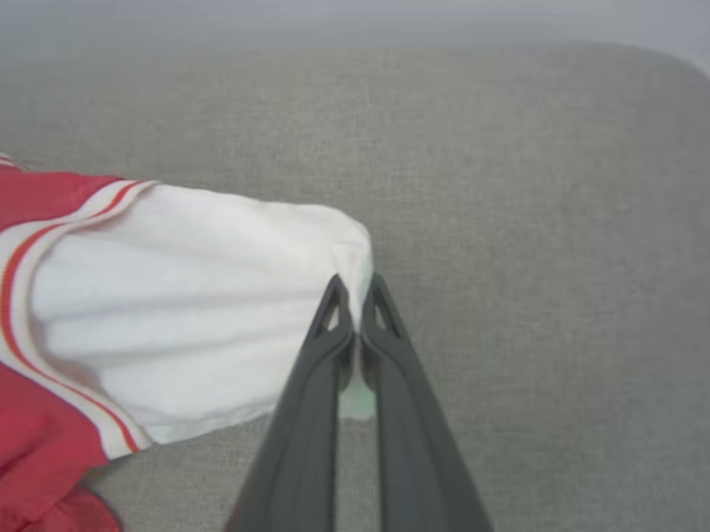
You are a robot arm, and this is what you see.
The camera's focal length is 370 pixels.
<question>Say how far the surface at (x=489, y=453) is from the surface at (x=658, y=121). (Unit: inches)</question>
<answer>Approximately 10.3 in</answer>
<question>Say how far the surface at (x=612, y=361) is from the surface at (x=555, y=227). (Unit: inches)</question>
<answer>Approximately 3.2 in</answer>
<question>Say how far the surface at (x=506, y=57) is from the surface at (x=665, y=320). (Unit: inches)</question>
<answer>Approximately 8.5 in</answer>
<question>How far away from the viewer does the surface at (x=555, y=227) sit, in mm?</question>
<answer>Approximately 219 mm</answer>
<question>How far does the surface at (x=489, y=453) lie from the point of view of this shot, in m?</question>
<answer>Approximately 0.181 m</answer>
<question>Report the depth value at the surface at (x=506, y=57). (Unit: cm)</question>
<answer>Approximately 27.5 cm</answer>
